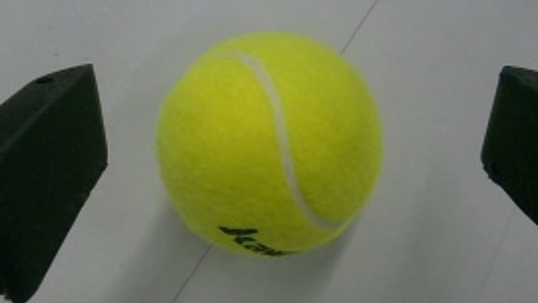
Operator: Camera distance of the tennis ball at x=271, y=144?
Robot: 101 mm
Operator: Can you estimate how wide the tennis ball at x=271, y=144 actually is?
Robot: 60 mm
